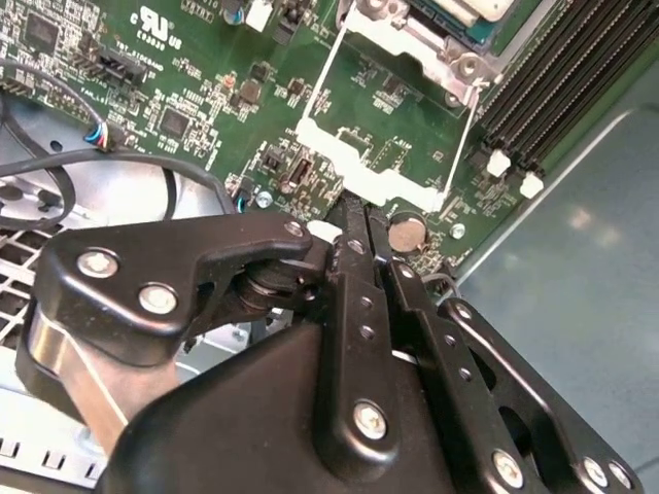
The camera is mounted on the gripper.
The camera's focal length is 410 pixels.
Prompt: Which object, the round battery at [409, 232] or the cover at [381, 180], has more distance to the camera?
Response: round battery

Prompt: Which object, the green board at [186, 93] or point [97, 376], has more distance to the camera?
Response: green board at [186, 93]

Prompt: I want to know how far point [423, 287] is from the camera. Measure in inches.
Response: 4.9

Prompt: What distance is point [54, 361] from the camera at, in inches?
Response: 2.7

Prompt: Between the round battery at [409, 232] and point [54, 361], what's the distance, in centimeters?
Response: 16.6

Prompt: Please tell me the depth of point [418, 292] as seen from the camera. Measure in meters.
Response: 0.119

